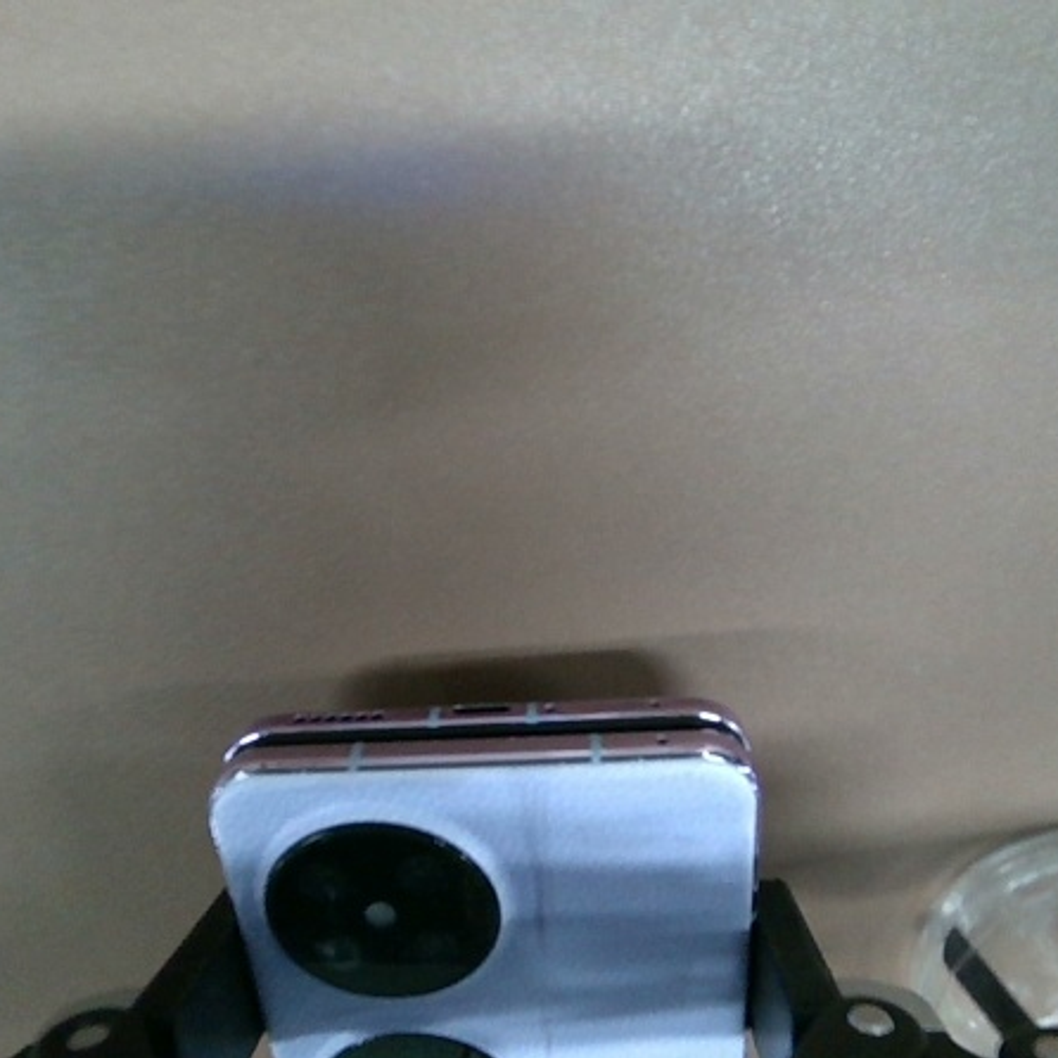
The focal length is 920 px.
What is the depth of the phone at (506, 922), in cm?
13.0
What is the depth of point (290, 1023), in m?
0.135
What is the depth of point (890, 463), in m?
0.141
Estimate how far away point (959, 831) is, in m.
0.167
